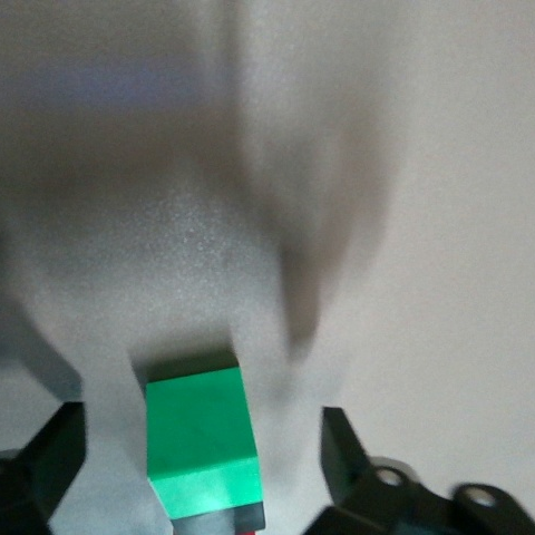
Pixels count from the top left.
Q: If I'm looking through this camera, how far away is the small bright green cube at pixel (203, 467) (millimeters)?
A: 128 mm.
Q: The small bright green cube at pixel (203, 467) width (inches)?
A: roughly 1.3 in
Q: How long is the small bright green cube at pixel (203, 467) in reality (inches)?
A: I'd say 1.8 in.
